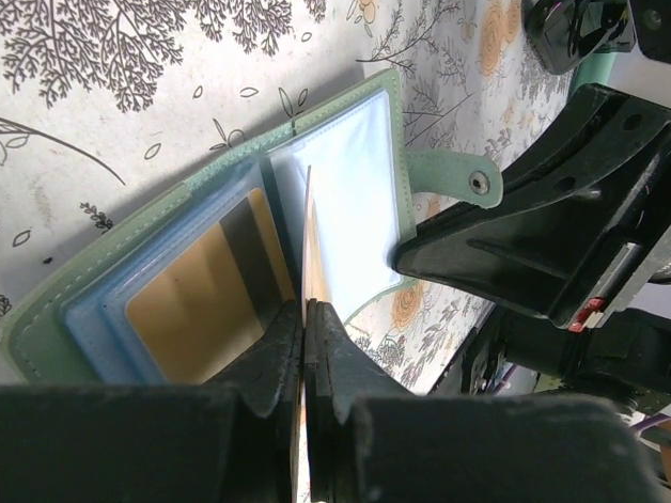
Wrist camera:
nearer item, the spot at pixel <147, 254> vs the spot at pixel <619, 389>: The spot at pixel <147, 254>
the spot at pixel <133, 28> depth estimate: 10.5 centimetres
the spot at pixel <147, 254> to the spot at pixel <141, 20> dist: 5.5 centimetres
